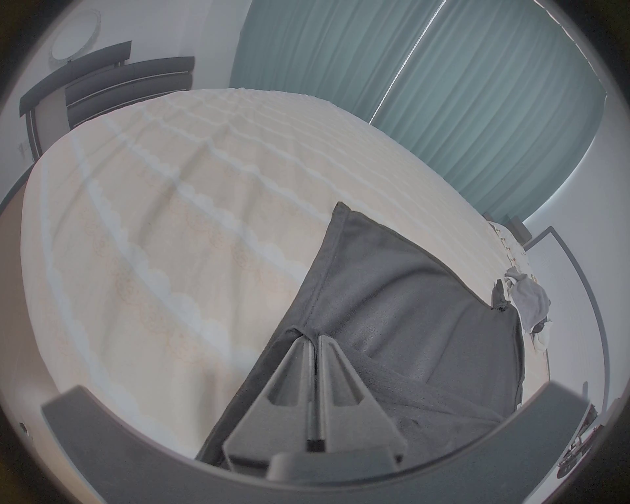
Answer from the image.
From the lens, the point at (x=223, y=241) is about 13 centimetres away.
The camera's distance to the point at (x=265, y=155) is greater than its distance to the point at (x=232, y=352) by 13 centimetres.
A string stretched from the point at (x=265, y=155) to the point at (x=445, y=148) would measure 155 centimetres.
Of the point at (x=445, y=148) and the point at (x=174, y=266), the more distant from the viewpoint is the point at (x=445, y=148).
Relative to the point at (x=240, y=390), the point at (x=402, y=256) is further back by 11 centimetres.
A straight line from the point at (x=174, y=266) to the point at (x=223, y=241) would be 4 centimetres long.
